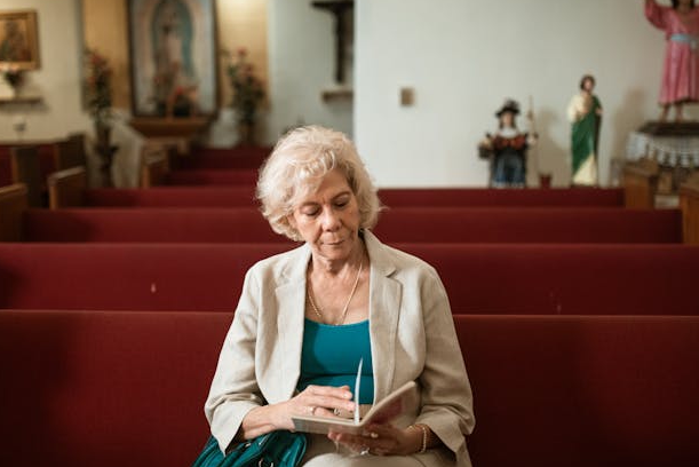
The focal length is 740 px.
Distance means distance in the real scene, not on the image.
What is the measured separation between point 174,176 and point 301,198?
389cm

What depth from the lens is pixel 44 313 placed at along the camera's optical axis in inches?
77.5

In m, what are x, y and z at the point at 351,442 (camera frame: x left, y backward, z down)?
(0.00, -1.57, 0.44)

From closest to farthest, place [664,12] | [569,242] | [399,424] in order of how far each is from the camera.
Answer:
[399,424] < [569,242] < [664,12]

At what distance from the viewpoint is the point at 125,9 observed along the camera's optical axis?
9283 mm

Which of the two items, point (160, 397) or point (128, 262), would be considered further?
point (128, 262)

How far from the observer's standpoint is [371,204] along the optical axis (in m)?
1.91

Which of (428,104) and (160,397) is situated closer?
(160,397)

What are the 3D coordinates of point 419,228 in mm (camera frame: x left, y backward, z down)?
(-305, -3252, -22)

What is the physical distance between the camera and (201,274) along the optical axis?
2599 mm

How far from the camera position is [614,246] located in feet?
8.55

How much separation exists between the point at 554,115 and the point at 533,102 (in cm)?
20

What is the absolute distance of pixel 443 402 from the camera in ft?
5.65

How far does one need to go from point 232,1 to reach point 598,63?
16.3 feet

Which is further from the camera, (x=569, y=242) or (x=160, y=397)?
(x=569, y=242)

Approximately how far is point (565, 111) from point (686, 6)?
3.89ft

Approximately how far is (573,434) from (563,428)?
3 centimetres

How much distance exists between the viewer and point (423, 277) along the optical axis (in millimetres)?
1816

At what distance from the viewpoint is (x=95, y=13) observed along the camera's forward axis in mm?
9398

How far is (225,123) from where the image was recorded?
31.2 feet

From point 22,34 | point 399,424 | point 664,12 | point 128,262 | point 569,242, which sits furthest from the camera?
point 22,34

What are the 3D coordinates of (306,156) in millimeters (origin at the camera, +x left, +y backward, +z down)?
(106, -1800, -188)

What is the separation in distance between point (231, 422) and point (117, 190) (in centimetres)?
266
